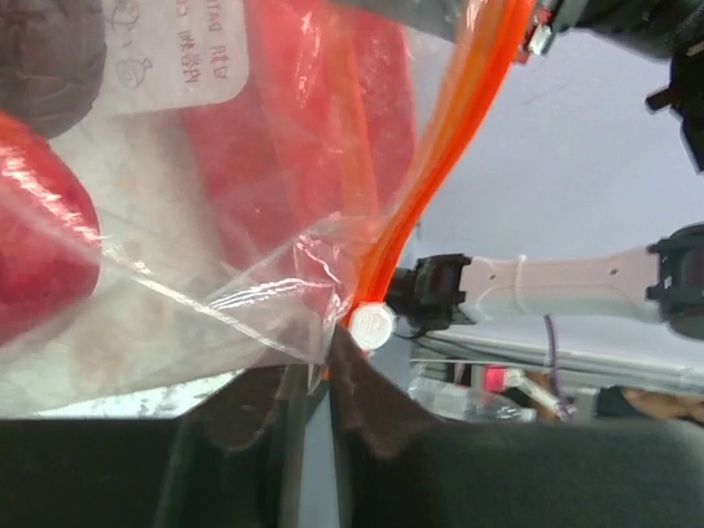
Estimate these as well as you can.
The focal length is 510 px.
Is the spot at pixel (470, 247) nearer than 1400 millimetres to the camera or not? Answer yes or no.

Yes

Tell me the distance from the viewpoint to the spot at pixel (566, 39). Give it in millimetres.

The distance from the camera to the spot at pixel (566, 39) is 728 millimetres.

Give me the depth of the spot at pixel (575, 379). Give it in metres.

The spot at pixel (575, 379) sits 0.924 metres from the camera.

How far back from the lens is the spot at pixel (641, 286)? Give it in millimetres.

The distance from the camera to the spot at pixel (641, 286) is 476 millimetres.

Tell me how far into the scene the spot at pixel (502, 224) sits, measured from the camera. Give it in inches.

Measured from the camera, the spot at pixel (502, 224) is 34.7 inches away.

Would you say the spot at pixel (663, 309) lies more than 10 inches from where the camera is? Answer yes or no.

Yes

